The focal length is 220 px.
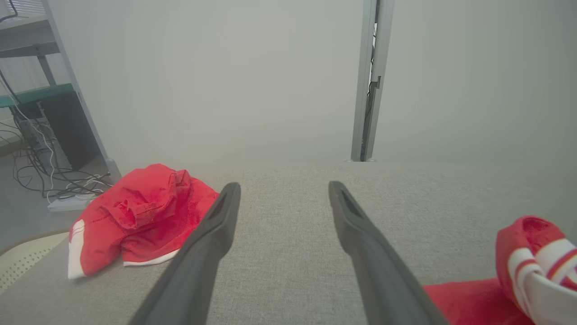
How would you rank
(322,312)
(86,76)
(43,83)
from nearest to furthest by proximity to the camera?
(322,312) → (86,76) → (43,83)

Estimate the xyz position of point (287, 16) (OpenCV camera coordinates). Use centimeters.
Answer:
(-0.3, -40.0, 56.5)

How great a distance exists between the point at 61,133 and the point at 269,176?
1608 millimetres

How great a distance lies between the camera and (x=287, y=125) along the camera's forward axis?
0.70 metres

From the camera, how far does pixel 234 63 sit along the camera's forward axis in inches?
25.06

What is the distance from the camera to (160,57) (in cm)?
65.5

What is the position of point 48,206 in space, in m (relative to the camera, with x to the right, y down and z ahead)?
(-1.198, 0.173, 1.046)

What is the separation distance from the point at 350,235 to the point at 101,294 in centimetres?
26.6

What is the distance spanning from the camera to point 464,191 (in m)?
0.32

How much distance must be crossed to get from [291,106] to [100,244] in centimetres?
56.4

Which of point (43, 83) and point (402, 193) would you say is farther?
point (43, 83)

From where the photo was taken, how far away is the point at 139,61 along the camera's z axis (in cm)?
66.8

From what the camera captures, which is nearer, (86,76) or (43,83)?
(86,76)

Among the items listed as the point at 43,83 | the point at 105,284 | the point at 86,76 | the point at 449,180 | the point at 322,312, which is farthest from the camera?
the point at 43,83

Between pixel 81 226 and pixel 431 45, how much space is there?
0.80 meters

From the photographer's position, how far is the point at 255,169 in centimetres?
42.7

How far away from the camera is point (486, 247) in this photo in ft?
0.74

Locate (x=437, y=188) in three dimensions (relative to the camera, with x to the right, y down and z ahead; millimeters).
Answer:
(223, 25, 327)

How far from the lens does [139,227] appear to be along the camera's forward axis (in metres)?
0.24

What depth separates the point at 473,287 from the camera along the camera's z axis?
183mm

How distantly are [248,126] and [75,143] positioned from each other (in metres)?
1.39

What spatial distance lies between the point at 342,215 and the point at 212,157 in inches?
30.73

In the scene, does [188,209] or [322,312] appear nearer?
[322,312]
